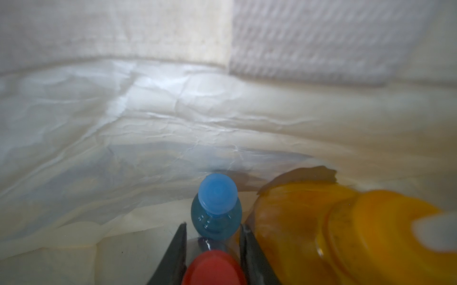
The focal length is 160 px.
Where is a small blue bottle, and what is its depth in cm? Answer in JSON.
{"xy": [216, 212], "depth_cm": 12.4}
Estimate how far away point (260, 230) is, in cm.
11.7
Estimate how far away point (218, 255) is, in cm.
7.6
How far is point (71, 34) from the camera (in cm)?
4.5
